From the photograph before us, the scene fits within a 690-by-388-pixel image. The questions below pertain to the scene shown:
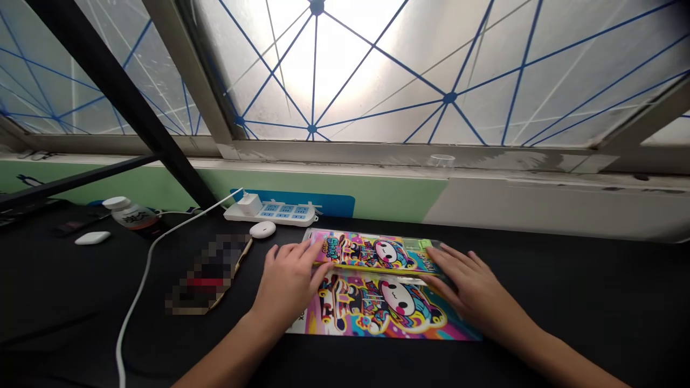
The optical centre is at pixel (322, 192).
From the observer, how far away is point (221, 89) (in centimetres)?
35.2

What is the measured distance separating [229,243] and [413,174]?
19.77 inches

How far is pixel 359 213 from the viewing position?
0.474 meters

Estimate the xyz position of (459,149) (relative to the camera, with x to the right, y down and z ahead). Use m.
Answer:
(0.307, -0.127, 0.380)

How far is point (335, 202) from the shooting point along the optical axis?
0.457m

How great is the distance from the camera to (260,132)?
1.346 ft

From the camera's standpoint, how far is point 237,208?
44.7 centimetres

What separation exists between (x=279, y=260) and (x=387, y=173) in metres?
0.306

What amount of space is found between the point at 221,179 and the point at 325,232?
1.039ft

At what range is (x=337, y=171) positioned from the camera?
15.40 inches

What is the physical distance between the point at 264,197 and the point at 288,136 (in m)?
0.227

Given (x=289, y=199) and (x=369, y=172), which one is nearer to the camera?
(x=369, y=172)

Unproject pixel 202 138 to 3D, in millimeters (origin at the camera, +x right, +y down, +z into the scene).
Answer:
(-345, -206, 490)

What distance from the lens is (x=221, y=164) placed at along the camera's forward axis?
435 millimetres

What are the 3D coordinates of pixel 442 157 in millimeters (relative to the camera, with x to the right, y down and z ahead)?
(251, -98, 357)

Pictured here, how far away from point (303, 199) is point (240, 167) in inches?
7.53

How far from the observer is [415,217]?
1.511 ft

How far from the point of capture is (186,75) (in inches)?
12.89

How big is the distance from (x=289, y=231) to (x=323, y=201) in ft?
0.448
